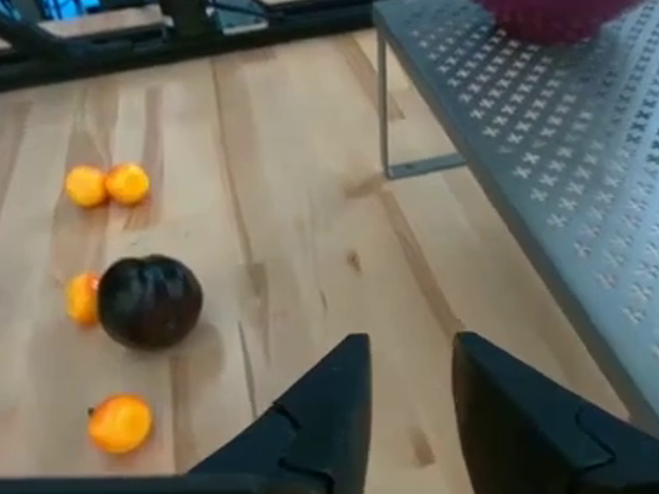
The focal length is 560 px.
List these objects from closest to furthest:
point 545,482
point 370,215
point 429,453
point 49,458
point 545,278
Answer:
point 545,482 < point 545,278 < point 429,453 < point 49,458 < point 370,215

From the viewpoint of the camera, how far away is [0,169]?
531 mm

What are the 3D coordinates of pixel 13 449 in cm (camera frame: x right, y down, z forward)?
(-17.5, 11.3, 31.7)

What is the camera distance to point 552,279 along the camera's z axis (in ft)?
0.636

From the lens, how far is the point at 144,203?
1.551 ft

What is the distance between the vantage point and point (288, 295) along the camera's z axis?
0.381 metres

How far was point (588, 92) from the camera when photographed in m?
0.275

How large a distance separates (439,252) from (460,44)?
0.140 m

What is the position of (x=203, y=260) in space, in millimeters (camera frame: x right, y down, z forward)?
(-90, 10, 414)

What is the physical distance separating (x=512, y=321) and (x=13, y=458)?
11.75 inches

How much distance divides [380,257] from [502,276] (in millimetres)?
85

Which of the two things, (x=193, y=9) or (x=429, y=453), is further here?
(x=193, y=9)

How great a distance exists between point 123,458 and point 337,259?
0.184 m

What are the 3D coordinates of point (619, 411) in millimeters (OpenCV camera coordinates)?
(159, 90, 292)

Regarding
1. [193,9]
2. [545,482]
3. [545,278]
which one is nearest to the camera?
[545,482]

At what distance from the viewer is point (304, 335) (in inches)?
13.97

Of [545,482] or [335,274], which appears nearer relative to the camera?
[545,482]

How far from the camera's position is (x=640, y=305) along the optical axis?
17.4cm

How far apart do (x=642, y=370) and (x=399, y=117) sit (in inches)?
16.09

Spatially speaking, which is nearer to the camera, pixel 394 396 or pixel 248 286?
pixel 394 396

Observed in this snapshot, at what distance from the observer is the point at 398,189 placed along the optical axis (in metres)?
0.453

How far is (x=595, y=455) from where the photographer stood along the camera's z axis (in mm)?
58

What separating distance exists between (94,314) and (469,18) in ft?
0.993
